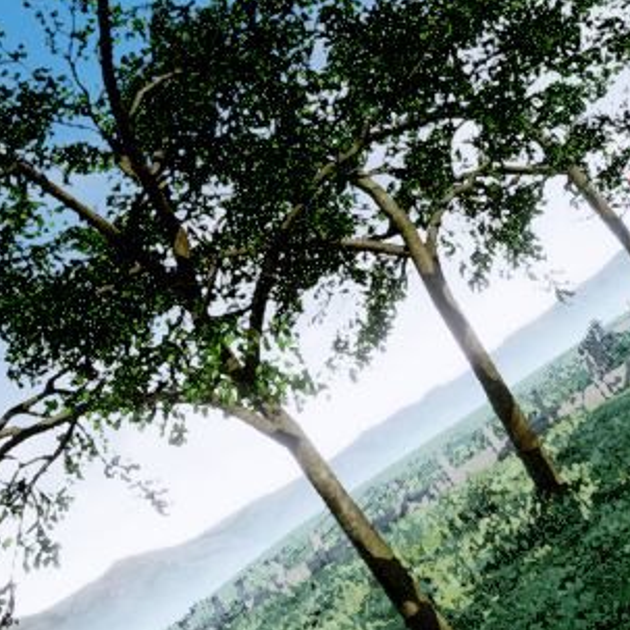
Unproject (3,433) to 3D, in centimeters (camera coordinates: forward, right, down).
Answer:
(1656, -755, 276)

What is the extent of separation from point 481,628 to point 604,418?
16361mm

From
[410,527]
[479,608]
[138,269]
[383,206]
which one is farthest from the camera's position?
[410,527]

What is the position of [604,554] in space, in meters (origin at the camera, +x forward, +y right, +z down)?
(15.22, 6.36, 5.15)

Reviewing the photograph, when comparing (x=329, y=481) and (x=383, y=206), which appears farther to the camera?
(x=383, y=206)

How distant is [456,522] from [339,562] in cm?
1259

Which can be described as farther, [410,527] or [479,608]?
[410,527]

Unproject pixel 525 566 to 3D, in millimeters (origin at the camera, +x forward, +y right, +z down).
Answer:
(18286, 5538, 6490)

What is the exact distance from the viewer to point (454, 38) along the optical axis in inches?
670

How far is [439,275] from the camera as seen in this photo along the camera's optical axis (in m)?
24.1

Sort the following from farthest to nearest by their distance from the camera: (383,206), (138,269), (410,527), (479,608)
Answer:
(410,527)
(383,206)
(138,269)
(479,608)

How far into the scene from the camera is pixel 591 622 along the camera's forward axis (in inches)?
509

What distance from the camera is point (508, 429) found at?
913 inches

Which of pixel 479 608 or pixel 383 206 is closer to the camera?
pixel 479 608

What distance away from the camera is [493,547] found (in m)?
20.9

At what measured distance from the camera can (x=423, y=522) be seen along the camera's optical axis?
34.3 metres

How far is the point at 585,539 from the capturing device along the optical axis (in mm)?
17127

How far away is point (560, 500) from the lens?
867 inches

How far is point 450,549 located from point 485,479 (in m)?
8.24

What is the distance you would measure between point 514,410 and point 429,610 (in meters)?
8.57

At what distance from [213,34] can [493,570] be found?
17.1 meters

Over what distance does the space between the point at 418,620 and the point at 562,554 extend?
3.99 meters

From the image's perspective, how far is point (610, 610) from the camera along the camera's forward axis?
42.1 feet
